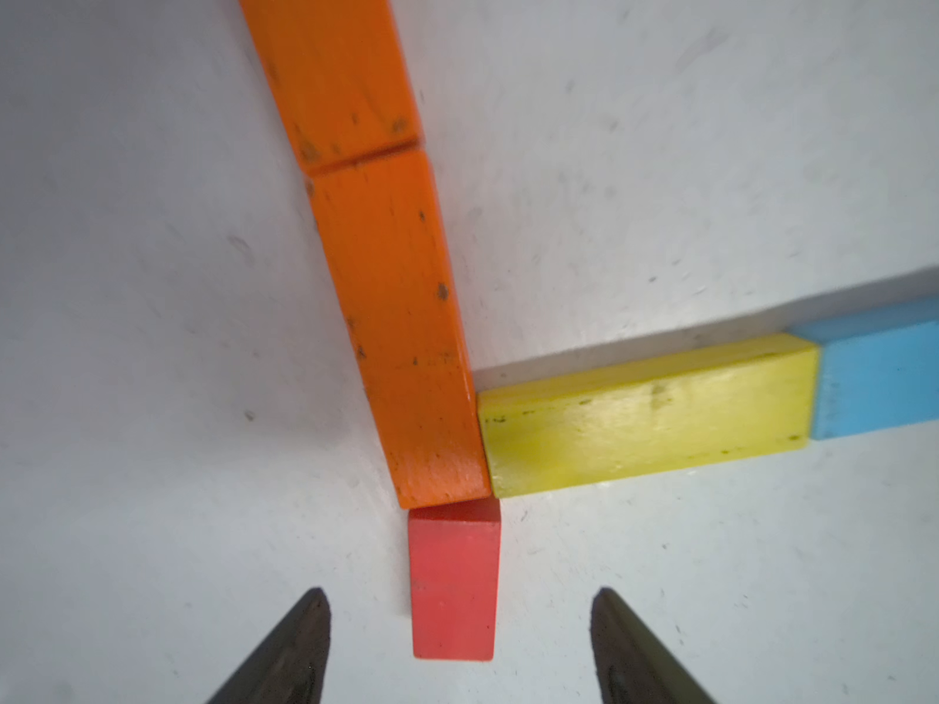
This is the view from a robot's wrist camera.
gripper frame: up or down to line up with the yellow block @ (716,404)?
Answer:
The gripper should go up.
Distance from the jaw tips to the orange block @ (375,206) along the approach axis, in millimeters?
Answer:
34 millimeters.
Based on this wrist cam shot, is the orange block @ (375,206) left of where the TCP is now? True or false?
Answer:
true
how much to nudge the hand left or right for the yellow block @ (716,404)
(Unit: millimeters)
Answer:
Around 73 millimeters right.
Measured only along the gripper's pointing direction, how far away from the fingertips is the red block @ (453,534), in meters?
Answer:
Approx. 0.027 meters.
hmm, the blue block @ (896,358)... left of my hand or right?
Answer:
Right, as far as I can tell.
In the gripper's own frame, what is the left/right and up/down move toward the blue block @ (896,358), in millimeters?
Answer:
It's 114 millimeters right and 48 millimeters up.
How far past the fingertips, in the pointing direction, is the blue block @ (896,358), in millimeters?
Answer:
Approx. 27 millimeters.
